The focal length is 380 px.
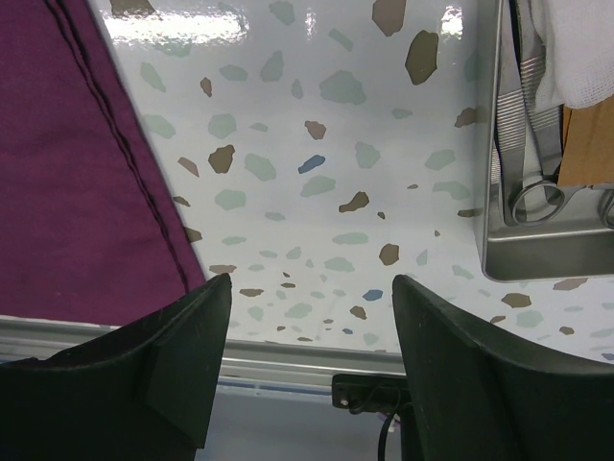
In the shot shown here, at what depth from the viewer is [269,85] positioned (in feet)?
0.53

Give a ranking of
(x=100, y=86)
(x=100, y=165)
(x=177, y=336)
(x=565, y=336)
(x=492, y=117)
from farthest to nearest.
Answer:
1. (x=565, y=336)
2. (x=100, y=165)
3. (x=100, y=86)
4. (x=492, y=117)
5. (x=177, y=336)

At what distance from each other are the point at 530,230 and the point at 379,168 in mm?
94

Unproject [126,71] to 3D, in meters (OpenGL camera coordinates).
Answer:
(-0.083, 0.072, -0.164)

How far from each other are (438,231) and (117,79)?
179mm

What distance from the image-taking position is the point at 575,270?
19.4 cm

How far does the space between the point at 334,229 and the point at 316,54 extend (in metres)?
0.10

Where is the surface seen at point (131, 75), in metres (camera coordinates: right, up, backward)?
(-0.081, 0.071, -0.165)

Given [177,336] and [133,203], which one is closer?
[177,336]

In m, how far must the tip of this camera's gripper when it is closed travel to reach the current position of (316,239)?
0.09

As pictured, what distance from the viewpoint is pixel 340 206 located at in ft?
0.69

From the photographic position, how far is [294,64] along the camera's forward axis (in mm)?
154

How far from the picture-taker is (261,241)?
0.24m

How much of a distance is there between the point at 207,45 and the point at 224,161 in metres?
0.06

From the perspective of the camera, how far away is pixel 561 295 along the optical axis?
0.25m

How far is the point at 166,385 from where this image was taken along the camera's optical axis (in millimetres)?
84

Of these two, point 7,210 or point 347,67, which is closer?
point 347,67

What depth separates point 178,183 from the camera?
0.21m

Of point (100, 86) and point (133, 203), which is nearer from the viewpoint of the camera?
point (100, 86)

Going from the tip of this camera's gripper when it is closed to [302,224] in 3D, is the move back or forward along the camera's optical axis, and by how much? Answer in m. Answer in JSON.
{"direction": "forward", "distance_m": 0.075}

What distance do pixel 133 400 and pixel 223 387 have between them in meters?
0.39

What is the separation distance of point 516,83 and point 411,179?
6.7cm

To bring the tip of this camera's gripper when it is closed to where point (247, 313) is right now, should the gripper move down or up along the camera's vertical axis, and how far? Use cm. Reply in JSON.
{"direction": "down", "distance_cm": 4.5}

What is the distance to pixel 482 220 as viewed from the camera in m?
0.18

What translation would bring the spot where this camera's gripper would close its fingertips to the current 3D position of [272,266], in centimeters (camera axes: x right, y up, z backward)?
(-2.7, -0.2, -10.8)

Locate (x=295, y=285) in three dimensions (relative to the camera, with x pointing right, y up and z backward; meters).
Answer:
(-0.014, -0.035, -0.272)

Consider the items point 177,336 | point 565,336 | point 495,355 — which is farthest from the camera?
point 565,336
